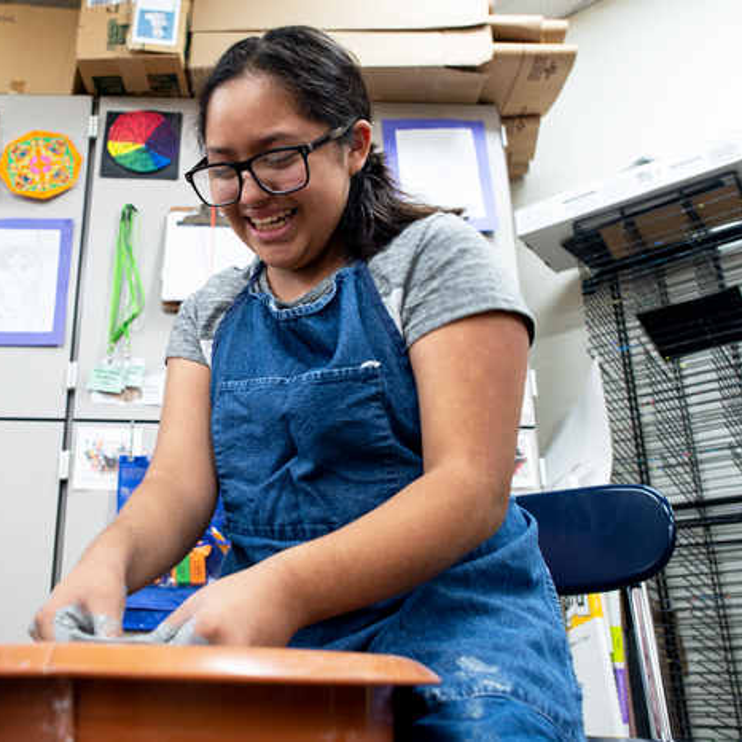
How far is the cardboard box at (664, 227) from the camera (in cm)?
188.5
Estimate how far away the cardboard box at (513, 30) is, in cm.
189.6
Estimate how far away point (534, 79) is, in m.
1.925
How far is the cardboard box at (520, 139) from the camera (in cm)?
212.9
